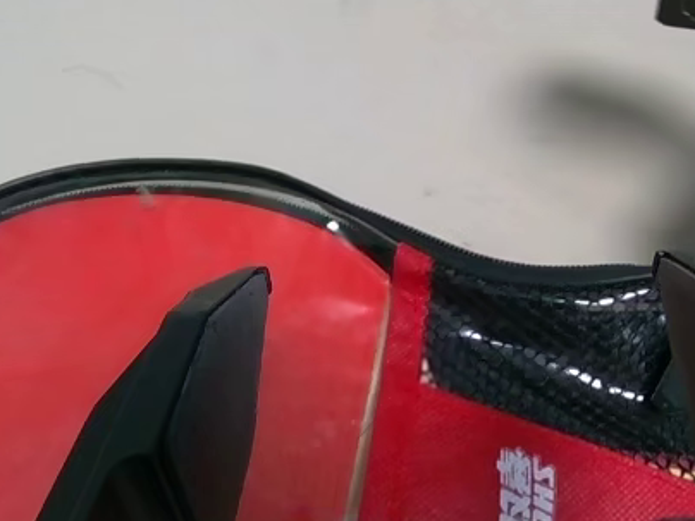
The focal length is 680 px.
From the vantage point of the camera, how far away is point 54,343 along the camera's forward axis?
0.194 meters

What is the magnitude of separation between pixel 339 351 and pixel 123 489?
0.403 feet

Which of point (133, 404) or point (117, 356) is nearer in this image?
point (133, 404)

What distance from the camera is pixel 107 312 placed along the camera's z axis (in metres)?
0.200

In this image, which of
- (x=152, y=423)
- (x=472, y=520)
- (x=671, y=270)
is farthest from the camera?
(x=472, y=520)

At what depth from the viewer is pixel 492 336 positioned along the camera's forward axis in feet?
0.644

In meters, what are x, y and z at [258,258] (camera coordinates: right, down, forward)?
(-0.027, -0.001, 0.213)

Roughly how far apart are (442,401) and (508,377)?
21 mm

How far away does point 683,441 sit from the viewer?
7.14 inches

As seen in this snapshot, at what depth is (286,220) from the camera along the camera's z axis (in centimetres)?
22.1

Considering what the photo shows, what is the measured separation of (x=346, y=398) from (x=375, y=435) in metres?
0.013

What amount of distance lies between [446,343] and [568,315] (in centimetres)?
3.7

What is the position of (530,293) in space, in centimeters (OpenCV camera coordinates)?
(5.5, 1.0, 19.8)

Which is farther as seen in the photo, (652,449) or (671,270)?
(652,449)

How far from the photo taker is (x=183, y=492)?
0.082 m

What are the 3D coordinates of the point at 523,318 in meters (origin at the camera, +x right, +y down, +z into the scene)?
(0.052, 0.017, 0.197)

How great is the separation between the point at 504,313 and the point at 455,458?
45mm

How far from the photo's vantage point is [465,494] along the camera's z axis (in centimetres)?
17.4

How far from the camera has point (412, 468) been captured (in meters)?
0.178

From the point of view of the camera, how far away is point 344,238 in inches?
8.55

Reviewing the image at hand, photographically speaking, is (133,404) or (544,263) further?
(544,263)

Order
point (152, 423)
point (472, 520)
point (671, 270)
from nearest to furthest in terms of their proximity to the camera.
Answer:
point (152, 423)
point (671, 270)
point (472, 520)
